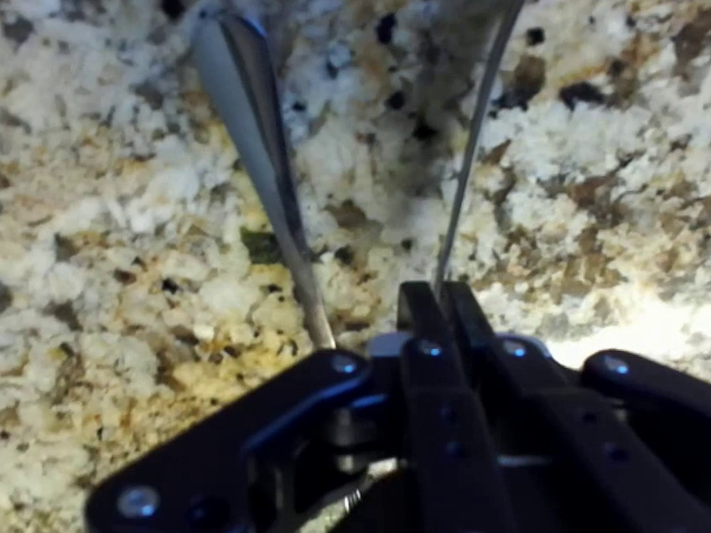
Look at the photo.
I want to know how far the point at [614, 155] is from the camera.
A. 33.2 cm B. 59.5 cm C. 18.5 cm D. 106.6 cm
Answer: C
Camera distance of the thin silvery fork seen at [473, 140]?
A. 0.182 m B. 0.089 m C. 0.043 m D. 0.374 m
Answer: A
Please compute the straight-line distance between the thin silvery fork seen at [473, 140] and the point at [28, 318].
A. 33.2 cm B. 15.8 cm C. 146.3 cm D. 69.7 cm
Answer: B
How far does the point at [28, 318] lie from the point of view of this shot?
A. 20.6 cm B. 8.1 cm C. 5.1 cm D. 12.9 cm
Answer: A
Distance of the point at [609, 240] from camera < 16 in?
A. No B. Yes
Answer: B
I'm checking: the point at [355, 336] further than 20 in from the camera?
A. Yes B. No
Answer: B
